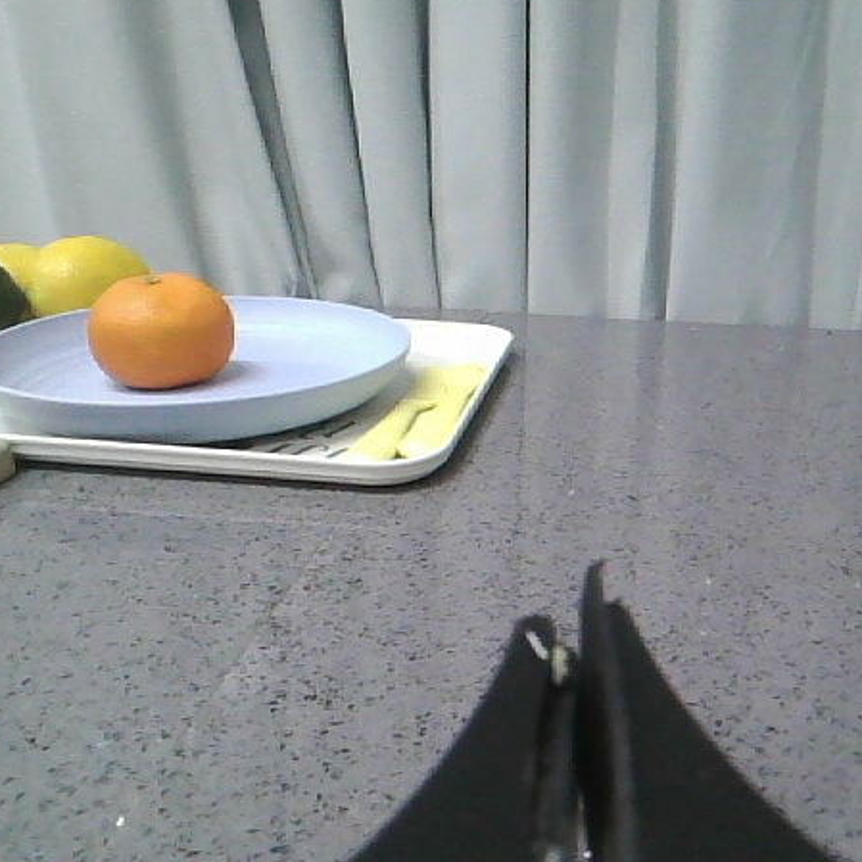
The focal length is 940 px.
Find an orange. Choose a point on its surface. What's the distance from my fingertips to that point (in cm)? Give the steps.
Where the fingertips would meet: at (580, 684), depth ≈ 11.7 cm
Orange: at (160, 327), depth ≈ 49.7 cm
Ahead = object depth - fingertip depth = 49.7 - 11.7 = 38.0 cm
Right of the fingertips ≈ -21.0 cm
Down from the fingertips ≈ -8.3 cm
Straight-line distance = √(ahead² + right² + down²) = √(38.0² + (-21.0)² + (-8.3)²) = 44.2 cm
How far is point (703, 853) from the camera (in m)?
0.07
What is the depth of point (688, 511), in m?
0.42
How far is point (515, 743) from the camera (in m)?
0.08
